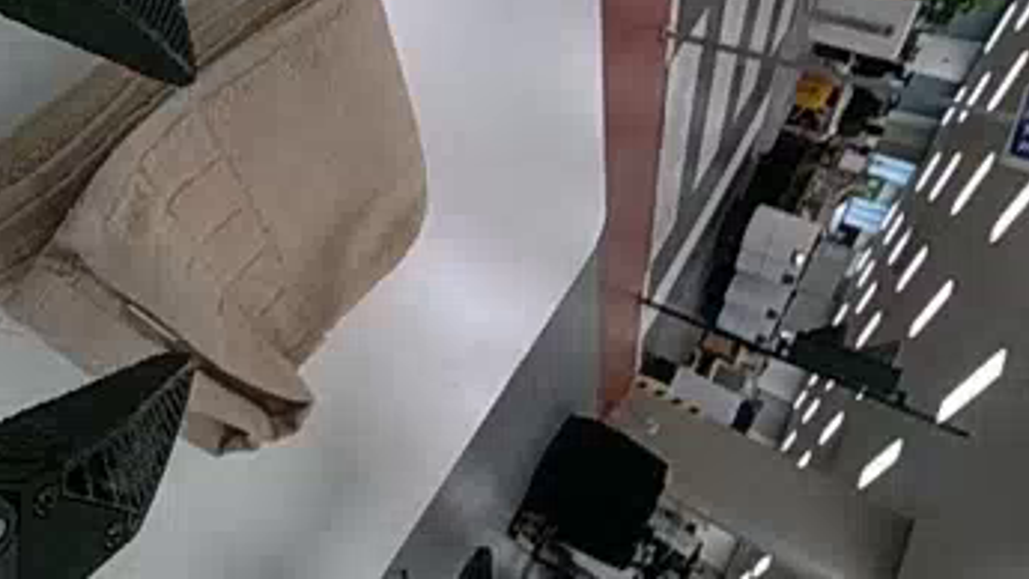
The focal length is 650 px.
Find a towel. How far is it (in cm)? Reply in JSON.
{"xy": [186, 219], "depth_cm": 27.2}
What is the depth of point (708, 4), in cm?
369.2
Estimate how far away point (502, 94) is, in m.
0.51
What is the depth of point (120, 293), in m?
0.25
